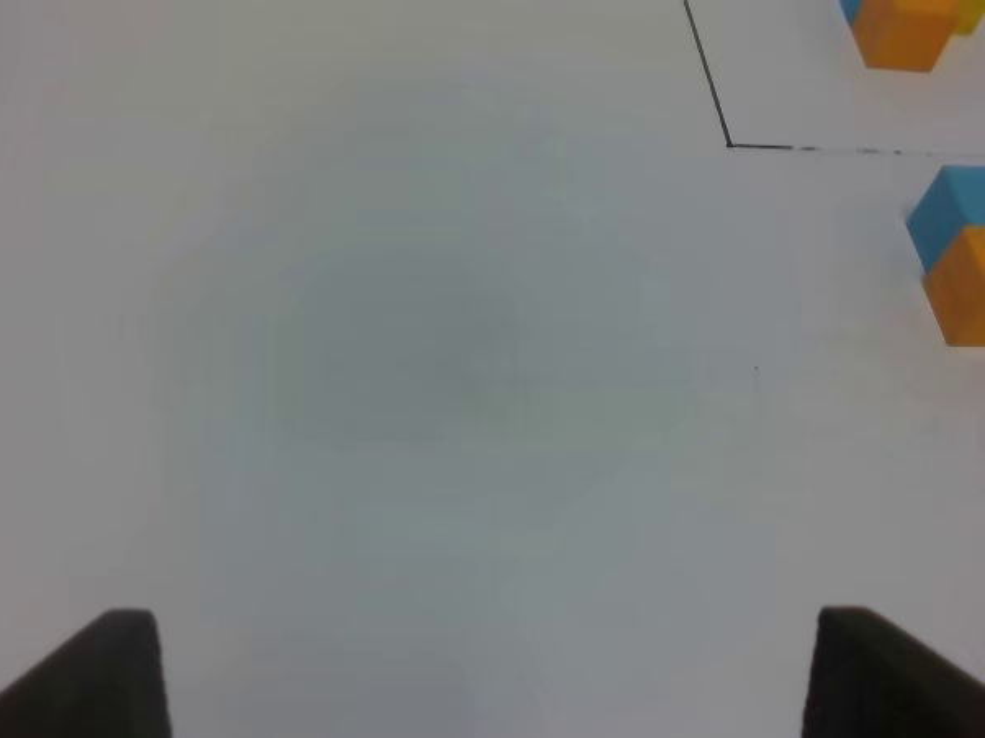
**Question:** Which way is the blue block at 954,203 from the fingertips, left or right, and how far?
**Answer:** 8.9 inches right

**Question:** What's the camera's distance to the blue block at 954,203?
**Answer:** 18.6 inches

